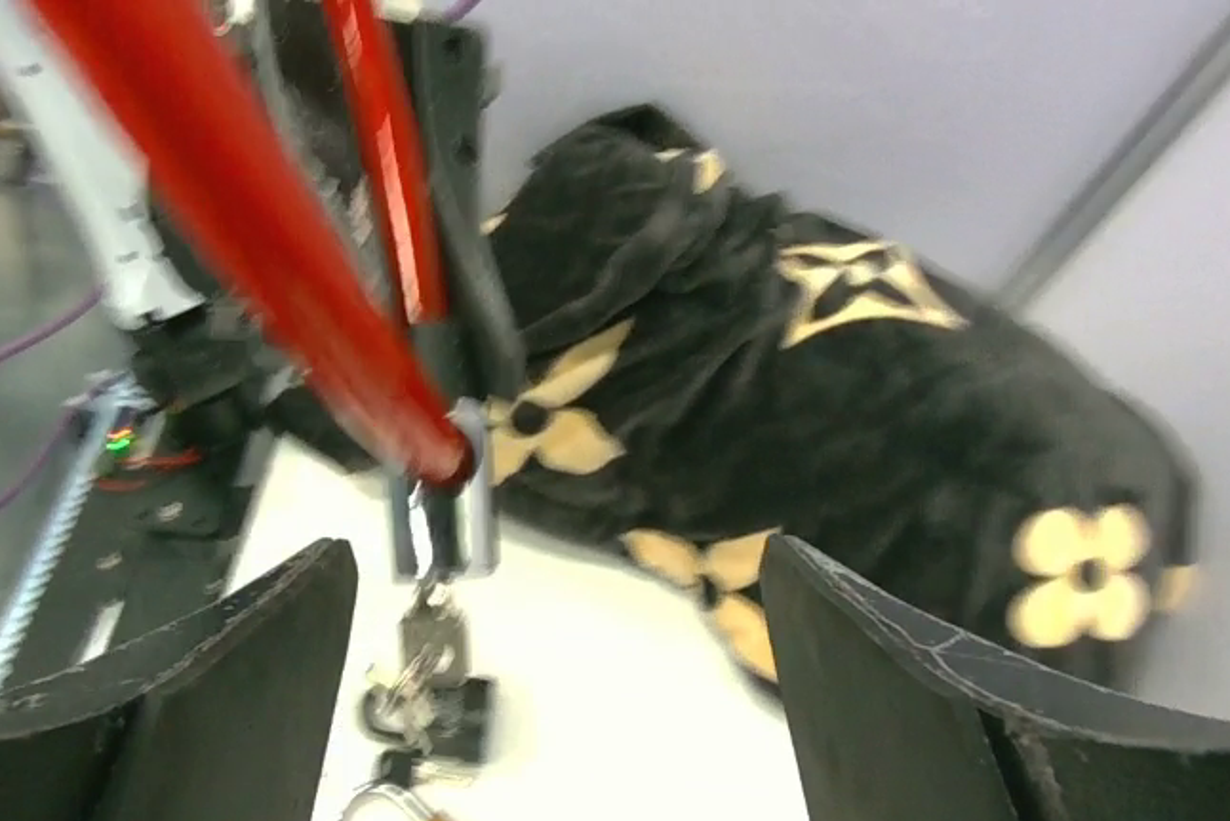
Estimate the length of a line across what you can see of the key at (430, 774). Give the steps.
Real span ≈ 6.2 cm
Endpoints: (377, 760), (467, 784)
Span in pixels = √((467 - 377)² + (784 - 760)²) = 93 px
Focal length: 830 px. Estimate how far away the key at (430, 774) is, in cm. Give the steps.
Depth = focal length · real span / span in pixels = 830 · 6.2 / 93 = 55.3 cm
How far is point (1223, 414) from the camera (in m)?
0.645
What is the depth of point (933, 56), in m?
0.701
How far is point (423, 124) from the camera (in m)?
0.223
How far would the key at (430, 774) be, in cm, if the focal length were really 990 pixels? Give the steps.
Depth = focal length · real span / span in pixels = 990 · 6.2 / 93 = 66.0 cm
